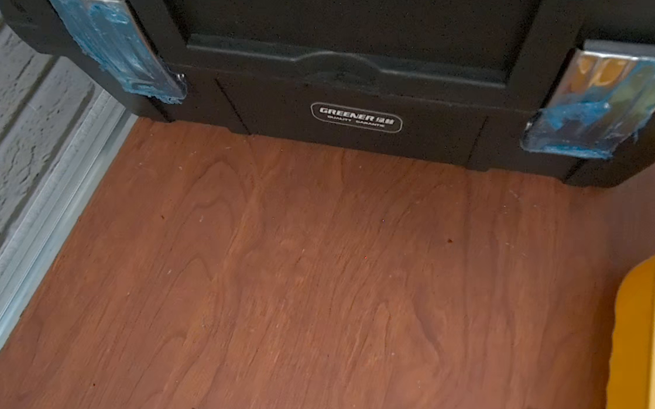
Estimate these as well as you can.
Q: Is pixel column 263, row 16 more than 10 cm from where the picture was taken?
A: yes
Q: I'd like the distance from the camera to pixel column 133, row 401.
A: The depth of pixel column 133, row 401 is 27.9 cm.
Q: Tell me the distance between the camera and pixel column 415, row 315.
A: From the viewpoint of this photo, pixel column 415, row 315 is 27.0 cm away.
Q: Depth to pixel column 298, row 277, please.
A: The picture puts pixel column 298, row 277 at a depth of 29.0 cm.
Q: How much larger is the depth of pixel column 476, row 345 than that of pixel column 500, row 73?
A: In this image, pixel column 476, row 345 is behind pixel column 500, row 73 by roughly 7.1 cm.
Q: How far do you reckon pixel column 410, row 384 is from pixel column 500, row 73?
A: The Euclidean distance from pixel column 410, row 384 to pixel column 500, row 73 measures 18.7 cm.
